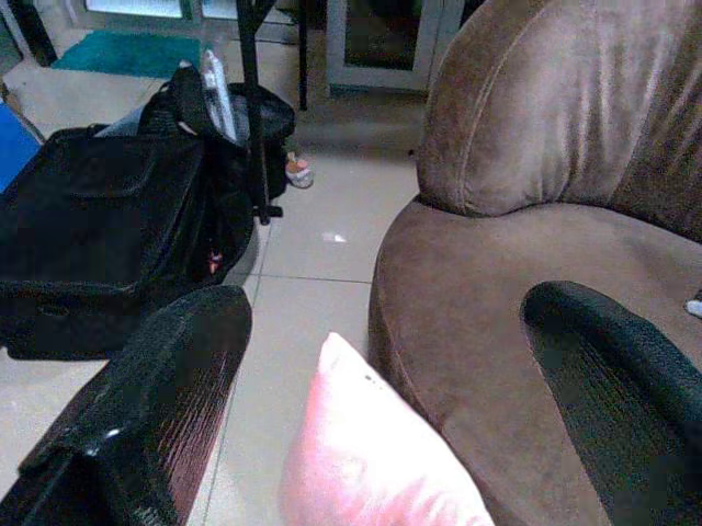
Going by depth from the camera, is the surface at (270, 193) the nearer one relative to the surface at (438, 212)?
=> No
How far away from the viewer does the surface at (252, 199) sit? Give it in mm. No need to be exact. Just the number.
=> 1128
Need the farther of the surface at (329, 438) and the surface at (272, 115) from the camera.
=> surface at (272, 115)
